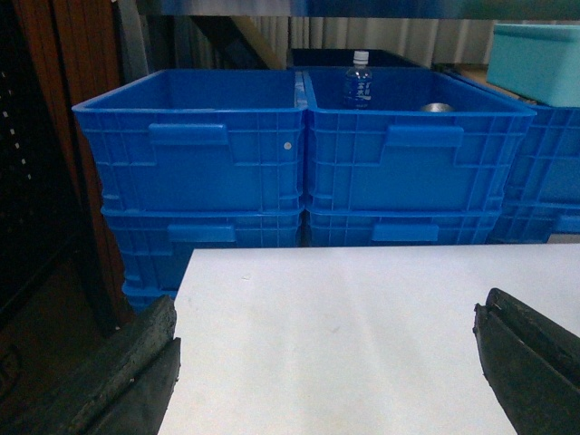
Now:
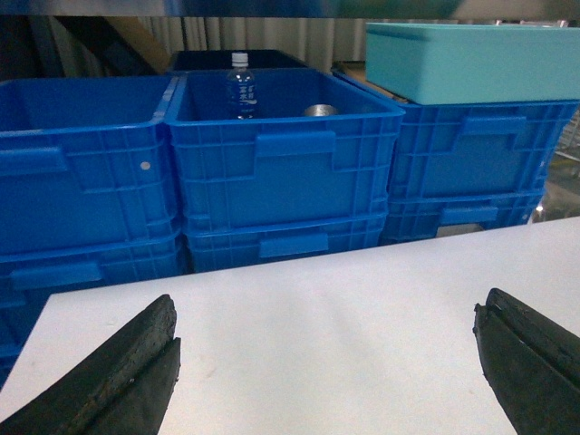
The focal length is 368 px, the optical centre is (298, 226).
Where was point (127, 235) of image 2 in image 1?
[261, 205]
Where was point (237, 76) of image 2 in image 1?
[356, 73]
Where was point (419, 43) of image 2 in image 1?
[560, 44]
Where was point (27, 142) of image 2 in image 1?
[202, 118]
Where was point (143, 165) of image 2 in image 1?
[286, 145]
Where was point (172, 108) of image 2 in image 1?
[310, 97]
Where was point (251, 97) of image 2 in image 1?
[367, 93]
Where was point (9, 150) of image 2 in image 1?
[188, 124]
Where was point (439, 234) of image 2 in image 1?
[550, 240]
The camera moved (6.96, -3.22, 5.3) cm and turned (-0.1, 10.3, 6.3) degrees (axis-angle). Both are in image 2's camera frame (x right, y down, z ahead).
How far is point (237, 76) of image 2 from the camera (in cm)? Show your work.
Match in image 1: (356, 73)
Lens distortion: small
With the camera's turn undone = (356, 73) rotated by (0.1, -10.3, -6.3) degrees = (273, 72)
Disparity in x = 273 - 237 = 36 px
Pixels from centre = 273 - 298 = -25 px
Depth = (focal length * move right - pixels from centre * move ahead) / disparity = (368 * 6.96 - (-25) * 5.3) / 36 = (2561.28 - (-132.5)) / 36 = 2693.78 / 36 = 74.8 cm
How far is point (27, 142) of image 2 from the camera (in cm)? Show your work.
Match in image 1: (202, 118)
Lens distortion: small
With the camera's turn undone = (202, 118) rotated by (0.1, -10.3, -6.3) degrees = (115, 125)
Disparity in x = 115 - 27 = 88 px
Pixels from centre = 115 - 298 = -183 px
Depth = (focal length * move right - pixels from centre * move ahead) / disparity = (368 * 6.96 - (-183) * 5.3) / 88 = (2561.28 - (-969.9)) / 88 = 3531.18 / 88 = 40.1 cm
